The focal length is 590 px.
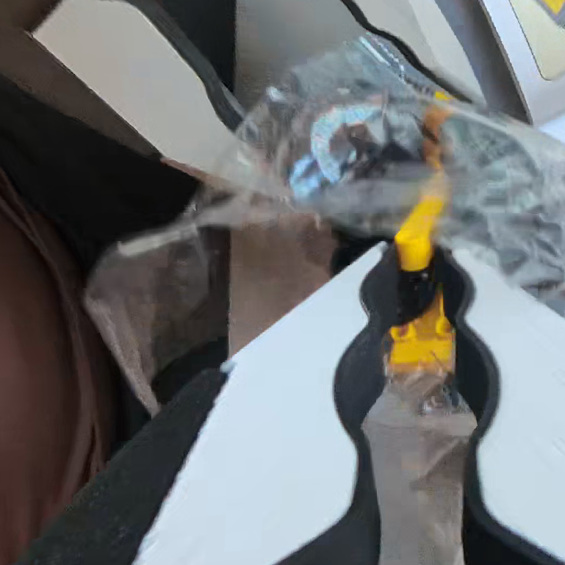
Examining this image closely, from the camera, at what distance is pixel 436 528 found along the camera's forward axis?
23.9 cm

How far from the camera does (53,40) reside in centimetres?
17.1

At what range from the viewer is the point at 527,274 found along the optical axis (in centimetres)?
12.1

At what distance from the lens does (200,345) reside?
37.1 cm

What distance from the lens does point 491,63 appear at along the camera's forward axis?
0.218m
